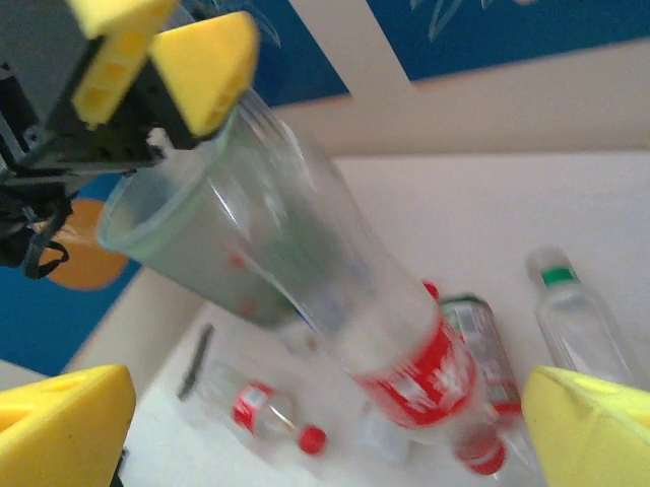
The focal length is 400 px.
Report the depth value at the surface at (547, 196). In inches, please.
19.4 in
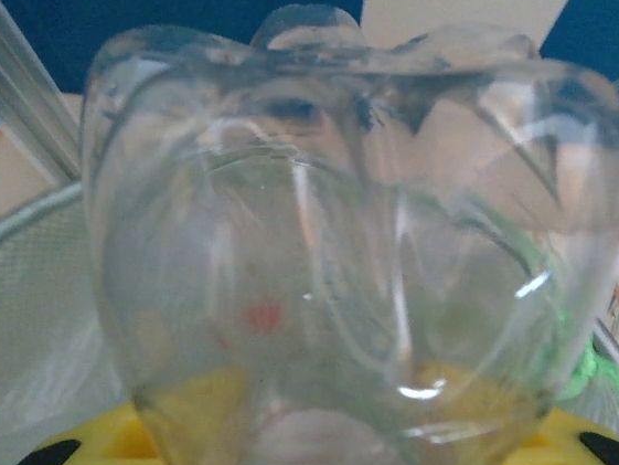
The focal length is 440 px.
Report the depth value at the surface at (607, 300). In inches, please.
17.2 in
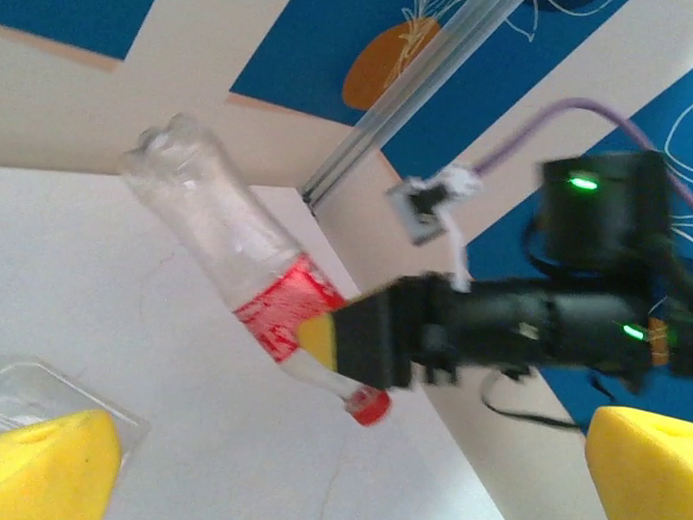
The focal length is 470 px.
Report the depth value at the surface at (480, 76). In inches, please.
25.8 in
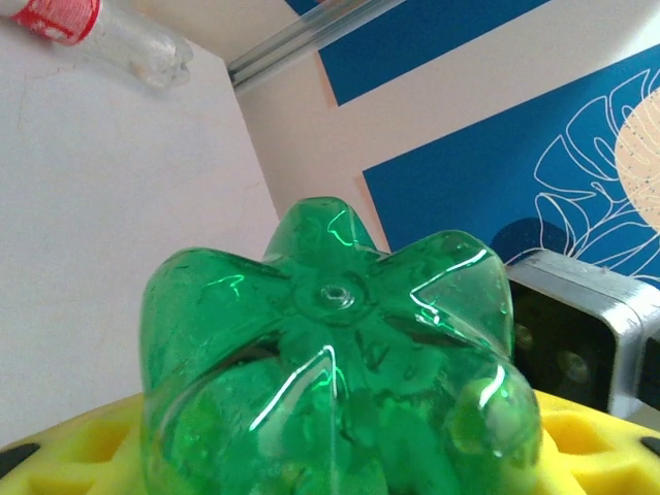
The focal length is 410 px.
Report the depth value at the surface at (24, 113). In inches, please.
11.8 in
